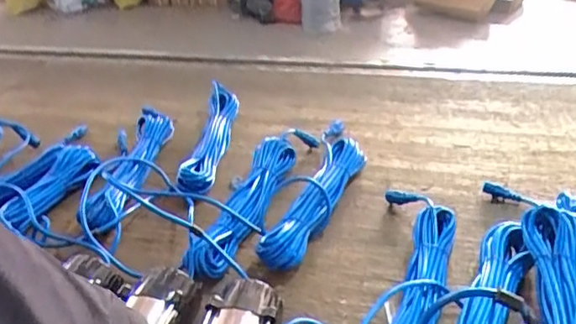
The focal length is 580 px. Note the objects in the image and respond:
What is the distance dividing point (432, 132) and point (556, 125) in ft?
0.834

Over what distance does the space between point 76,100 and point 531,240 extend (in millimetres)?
1184

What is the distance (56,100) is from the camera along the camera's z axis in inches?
61.21

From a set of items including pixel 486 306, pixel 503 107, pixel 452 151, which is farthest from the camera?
pixel 503 107

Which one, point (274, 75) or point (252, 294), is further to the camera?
point (274, 75)

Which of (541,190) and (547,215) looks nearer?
(547,215)

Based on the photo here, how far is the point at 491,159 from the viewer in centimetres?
112.6

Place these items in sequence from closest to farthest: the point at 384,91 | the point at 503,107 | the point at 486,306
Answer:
the point at 486,306 < the point at 503,107 < the point at 384,91

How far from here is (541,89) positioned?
132.4 cm

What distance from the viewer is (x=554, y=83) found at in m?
1.355

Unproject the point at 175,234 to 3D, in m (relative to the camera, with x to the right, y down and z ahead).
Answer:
(-0.191, 0.124, 0.983)

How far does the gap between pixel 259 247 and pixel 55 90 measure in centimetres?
97.2

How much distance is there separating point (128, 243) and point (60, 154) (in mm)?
273

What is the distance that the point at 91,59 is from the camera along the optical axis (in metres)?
1.748

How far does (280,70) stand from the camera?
1.569 meters

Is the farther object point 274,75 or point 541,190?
point 274,75

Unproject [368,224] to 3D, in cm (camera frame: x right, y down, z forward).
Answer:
(13.5, 10.5, 97.2)

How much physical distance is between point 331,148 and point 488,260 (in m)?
0.360

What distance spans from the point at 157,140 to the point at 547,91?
879 mm

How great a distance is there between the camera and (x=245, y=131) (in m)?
1.286

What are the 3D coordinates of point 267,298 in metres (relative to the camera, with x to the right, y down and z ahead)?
(-0.026, 0.174, 0.734)

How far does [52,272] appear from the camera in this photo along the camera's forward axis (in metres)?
0.360

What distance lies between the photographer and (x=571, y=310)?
73.5 cm
